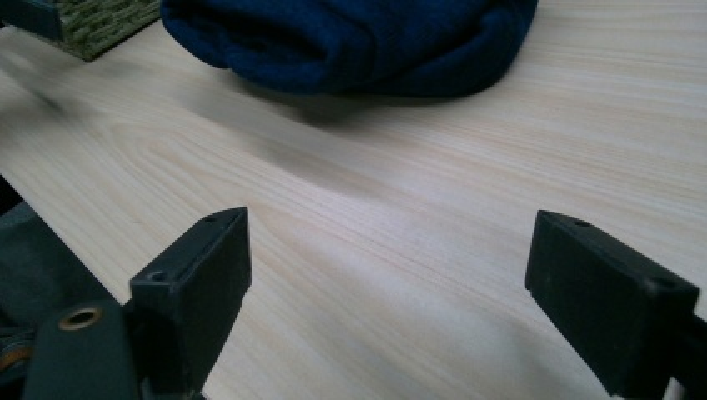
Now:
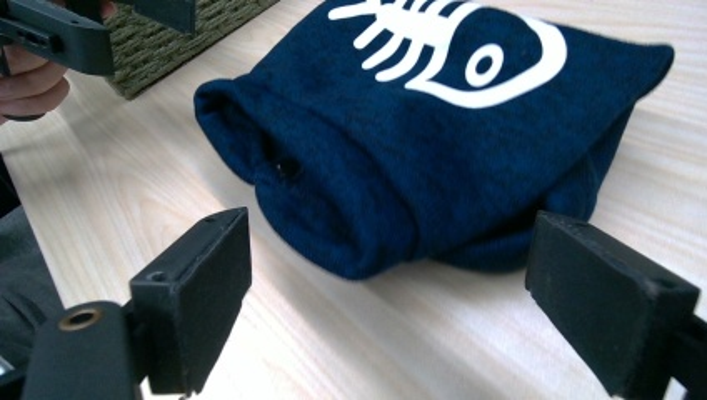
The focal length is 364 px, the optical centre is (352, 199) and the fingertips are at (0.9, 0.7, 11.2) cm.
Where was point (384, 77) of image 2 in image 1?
out of view
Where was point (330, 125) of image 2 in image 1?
out of view
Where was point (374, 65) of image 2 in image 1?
out of view
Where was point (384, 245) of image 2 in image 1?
[346, 43]
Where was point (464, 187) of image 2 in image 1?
[410, 11]
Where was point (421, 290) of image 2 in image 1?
[385, 128]
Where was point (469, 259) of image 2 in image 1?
[423, 74]
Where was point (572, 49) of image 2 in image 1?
out of view
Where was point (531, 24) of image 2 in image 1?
out of view
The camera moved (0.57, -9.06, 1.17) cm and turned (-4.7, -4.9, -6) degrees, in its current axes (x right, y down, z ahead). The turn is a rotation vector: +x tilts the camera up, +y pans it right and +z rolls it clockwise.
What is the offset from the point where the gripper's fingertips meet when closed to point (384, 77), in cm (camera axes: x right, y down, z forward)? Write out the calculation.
Same point in image 1: out of view, so can't triangulate
Estimated depth ≈ 20.8 cm
Right of the camera = (x - centre x) · depth / focal length = (384 - 352) · 20.8 / 364 = 1.8 cm
Down from the camera = (y - centre y) · depth / focal length = (77 - 199) · 20.8 / 364 = -7.0 cm
From the fingertips = (right, down, depth) - fingertips = (1.8, -7.0, 20.8) - (0.9, 0.7, 11.2) = (0.9, -7.7, 9.6) cm
Would the fingertips close on that exact spot? no
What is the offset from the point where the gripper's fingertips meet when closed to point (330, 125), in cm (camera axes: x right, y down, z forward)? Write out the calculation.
Same point in image 1: out of view, so can't triangulate
Estimated depth ≈ 17.4 cm
Right of the camera = (x - centre x) · depth / focal length = (330 - 352) · 17.4 / 364 = -1.1 cm
Down from the camera = (y - centre y) · depth / focal length = (125 - 199) · 17.4 / 364 = -3.5 cm
From the fingertips = (right, down, depth) - fingertips = (-1.1, -3.5, 17.4) - (0.9, 0.7, 11.2) = (-2.0, -4.2, 6.2) cm
Would the fingertips close on that exact spot? no
